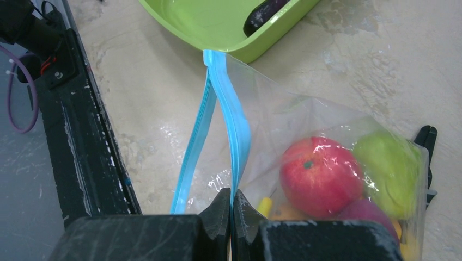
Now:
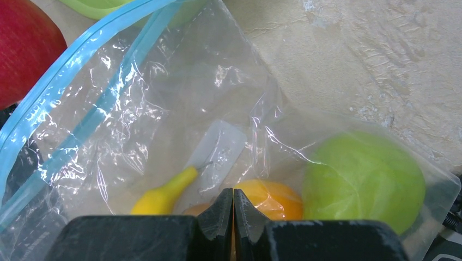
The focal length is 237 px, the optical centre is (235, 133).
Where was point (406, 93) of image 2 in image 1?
[387, 113]
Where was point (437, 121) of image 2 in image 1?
[405, 129]
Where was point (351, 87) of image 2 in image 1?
[354, 108]
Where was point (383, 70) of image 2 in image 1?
[373, 99]
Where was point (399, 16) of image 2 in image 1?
[380, 71]
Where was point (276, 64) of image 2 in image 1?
[307, 92]
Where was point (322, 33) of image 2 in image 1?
[336, 77]
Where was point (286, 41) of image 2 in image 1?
[313, 79]
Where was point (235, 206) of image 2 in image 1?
on the gripper
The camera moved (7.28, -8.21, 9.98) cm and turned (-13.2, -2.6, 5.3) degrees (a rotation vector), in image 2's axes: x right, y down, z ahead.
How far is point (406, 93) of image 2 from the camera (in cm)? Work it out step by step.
Match in image 1: (387, 113)
Lens distortion: small
Corrected for the turn = (387, 113) rotated by (13.2, 2.6, -5.3) degrees = (406, 38)
Parallax in y = 38 - 93 = -55 px
Pixels from centre = 38 - 133 = -95 px
Depth = (focal length * move down - pixels from centre * move ahead) / parallax = (237 * (-8.21) - (-95) * 9.98) / (-55) = (-1945.77 - (-948.1)) / (-55) = -997.67 / (-55) = 18.1 cm
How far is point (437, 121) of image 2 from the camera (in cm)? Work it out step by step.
Match in image 1: (405, 129)
Lens distortion: small
Corrected for the turn = (405, 129) rotated by (13.2, 2.6, -5.3) degrees = (425, 54)
Parallax in y = 54 - 121 = -67 px
Pixels from centre = 54 - 133 = -79 px
Depth = (focal length * move down - pixels from centre * move ahead) / parallax = (237 * (-8.21) - (-79) * 9.98) / (-67) = (-1945.77 - (-788.42)) / (-67) = -1157.35 / (-67) = 17.3 cm
